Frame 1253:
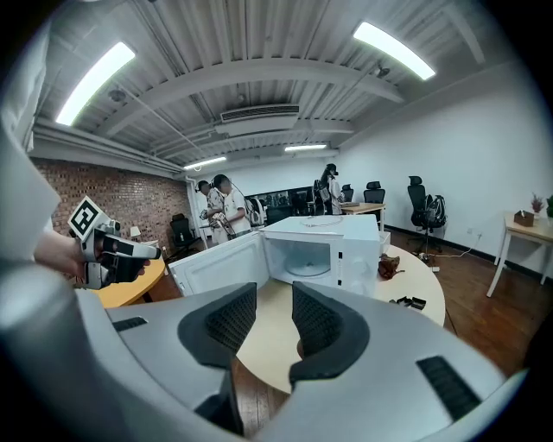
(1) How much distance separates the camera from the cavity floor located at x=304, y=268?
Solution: approximately 58 cm
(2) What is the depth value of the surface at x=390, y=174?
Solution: approximately 229 cm
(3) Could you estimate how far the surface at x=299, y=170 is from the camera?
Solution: approximately 446 cm
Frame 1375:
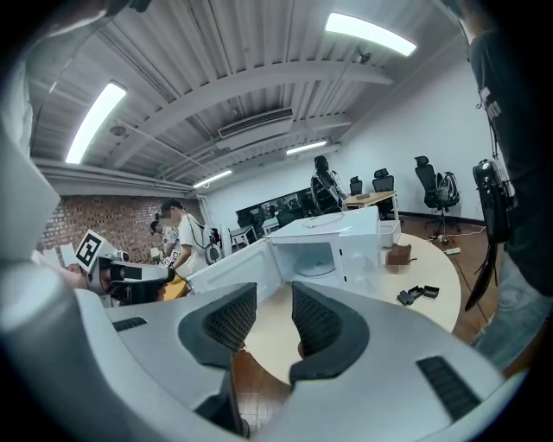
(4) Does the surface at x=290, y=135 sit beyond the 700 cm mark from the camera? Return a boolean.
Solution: false
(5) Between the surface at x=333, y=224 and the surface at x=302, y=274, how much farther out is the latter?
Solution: approximately 13 cm
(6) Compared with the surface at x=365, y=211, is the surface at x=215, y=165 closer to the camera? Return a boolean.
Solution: false
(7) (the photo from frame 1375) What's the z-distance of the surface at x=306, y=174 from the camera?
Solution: approximately 445 cm
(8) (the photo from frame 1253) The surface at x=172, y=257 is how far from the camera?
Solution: approximately 282 cm
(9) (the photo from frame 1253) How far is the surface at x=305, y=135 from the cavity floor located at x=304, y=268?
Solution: approximately 396 cm
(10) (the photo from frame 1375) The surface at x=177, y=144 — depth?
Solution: approximately 214 cm
